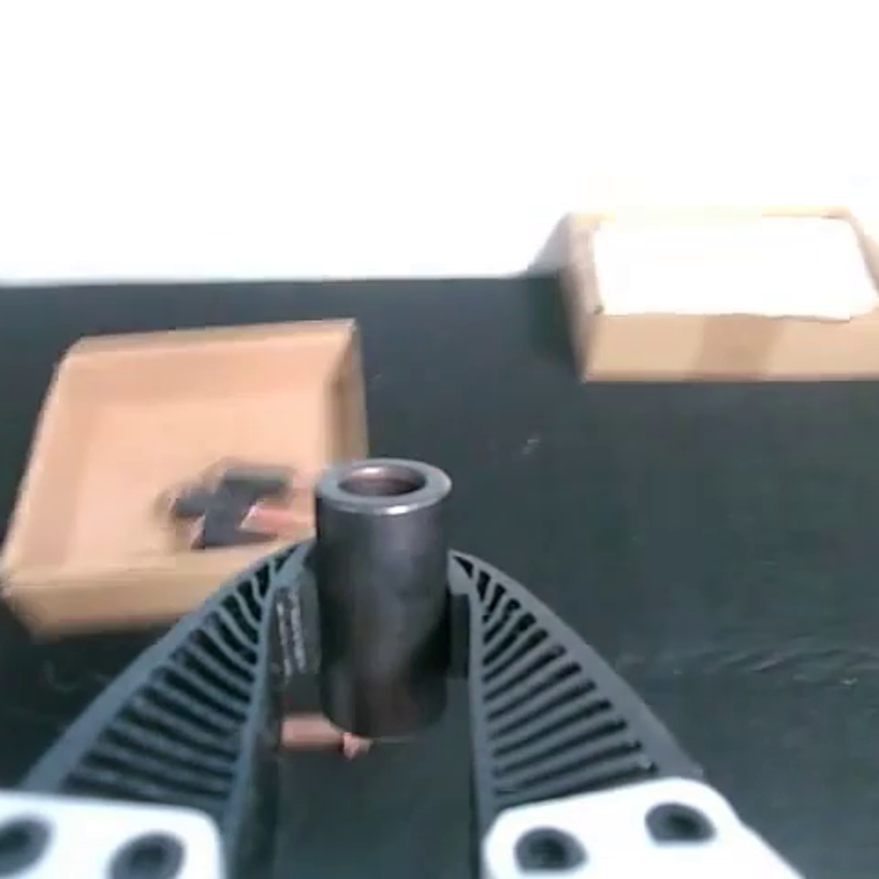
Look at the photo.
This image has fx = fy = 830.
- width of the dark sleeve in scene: 0.02 metres
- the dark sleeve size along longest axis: 0.04 metres
